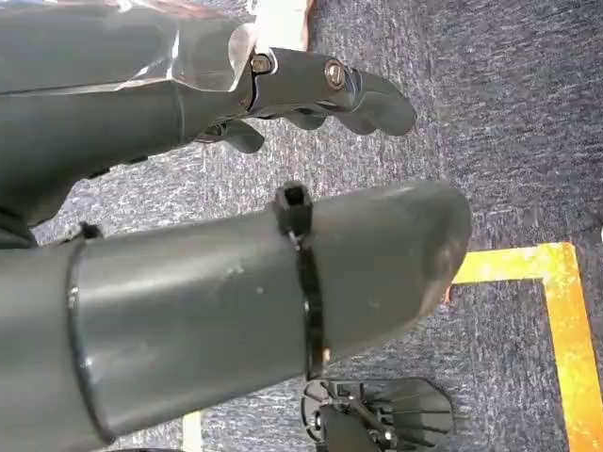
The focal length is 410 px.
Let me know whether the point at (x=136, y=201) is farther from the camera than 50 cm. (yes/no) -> Yes.
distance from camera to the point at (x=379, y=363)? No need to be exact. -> 59 cm.
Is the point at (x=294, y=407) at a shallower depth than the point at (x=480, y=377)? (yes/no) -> No.
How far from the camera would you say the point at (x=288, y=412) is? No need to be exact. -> 65 cm.
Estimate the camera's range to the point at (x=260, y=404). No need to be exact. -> 68 cm.
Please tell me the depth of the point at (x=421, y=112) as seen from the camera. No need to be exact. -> 63 cm.
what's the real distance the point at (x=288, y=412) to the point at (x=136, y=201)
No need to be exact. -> 54 cm.
